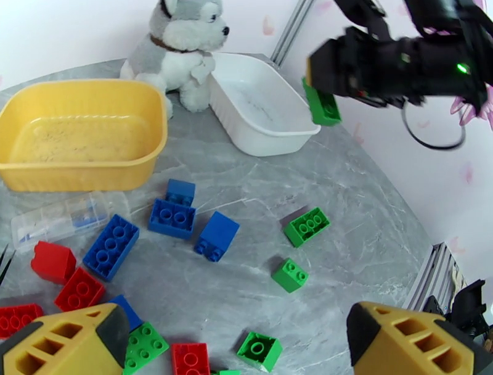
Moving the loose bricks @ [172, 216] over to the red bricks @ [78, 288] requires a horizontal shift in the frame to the left.
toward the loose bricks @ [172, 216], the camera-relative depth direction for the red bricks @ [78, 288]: farther
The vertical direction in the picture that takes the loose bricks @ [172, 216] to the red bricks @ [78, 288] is down.
